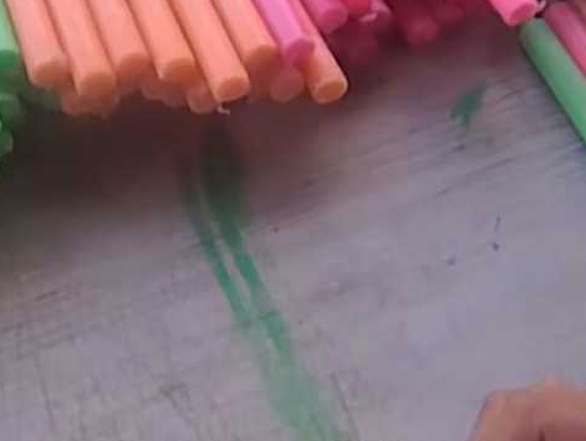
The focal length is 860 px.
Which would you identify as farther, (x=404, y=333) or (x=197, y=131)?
(x=197, y=131)

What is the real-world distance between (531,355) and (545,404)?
12.4 centimetres

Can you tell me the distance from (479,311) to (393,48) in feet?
0.574

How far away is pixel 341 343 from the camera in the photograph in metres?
0.423

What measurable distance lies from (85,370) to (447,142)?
0.223m

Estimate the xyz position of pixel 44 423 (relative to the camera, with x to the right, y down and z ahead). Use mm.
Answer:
(-111, 90, 408)

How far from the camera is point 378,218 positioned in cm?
45.6

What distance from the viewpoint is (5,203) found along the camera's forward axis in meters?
0.463

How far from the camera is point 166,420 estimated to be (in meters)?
0.408

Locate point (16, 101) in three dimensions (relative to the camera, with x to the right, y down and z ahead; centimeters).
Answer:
(-14.0, -6.1, 44.3)

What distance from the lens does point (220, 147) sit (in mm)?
478

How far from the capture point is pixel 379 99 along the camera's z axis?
1.618 ft

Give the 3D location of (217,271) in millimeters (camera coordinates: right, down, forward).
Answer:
(-38, 25, 443)

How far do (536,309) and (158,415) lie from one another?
188 millimetres

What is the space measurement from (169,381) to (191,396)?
13mm

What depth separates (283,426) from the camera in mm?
405

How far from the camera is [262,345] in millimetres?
424

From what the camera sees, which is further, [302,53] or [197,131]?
[197,131]

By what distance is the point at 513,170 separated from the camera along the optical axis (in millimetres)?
469

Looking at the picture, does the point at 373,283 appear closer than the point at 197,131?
Yes

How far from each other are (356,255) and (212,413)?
0.341 ft
